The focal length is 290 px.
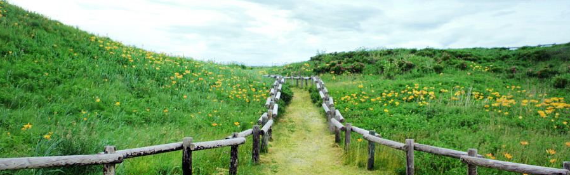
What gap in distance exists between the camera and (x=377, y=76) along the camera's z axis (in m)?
21.5

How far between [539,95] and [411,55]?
1171 cm

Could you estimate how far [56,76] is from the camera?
399 inches

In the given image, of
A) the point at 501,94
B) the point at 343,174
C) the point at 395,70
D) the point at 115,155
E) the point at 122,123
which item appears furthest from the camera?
the point at 395,70

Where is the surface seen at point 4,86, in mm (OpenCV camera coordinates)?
(-8456, -40, 8844)

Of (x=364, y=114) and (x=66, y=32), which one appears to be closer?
(x=364, y=114)

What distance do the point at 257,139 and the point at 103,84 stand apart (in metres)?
7.16

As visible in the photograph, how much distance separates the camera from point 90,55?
12.9m

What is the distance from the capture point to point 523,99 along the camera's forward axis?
1210 cm

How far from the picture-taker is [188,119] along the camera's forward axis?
935 centimetres

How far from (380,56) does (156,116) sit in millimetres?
22685

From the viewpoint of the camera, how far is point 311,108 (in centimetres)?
1397

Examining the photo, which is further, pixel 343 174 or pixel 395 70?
pixel 395 70

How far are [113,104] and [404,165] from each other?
350 inches

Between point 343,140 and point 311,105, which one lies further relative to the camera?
point 311,105

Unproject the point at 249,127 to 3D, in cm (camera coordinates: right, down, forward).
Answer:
(-116, 131, 955)

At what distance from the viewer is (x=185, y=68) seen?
15.4 meters

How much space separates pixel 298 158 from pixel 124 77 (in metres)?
8.50

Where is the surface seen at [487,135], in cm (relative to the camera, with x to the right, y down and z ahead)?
(577, 136, 822)

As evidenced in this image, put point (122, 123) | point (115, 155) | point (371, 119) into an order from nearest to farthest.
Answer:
1. point (115, 155)
2. point (122, 123)
3. point (371, 119)

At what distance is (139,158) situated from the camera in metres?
5.81

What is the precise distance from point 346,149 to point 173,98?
6863 millimetres

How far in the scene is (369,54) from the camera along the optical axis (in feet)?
93.2
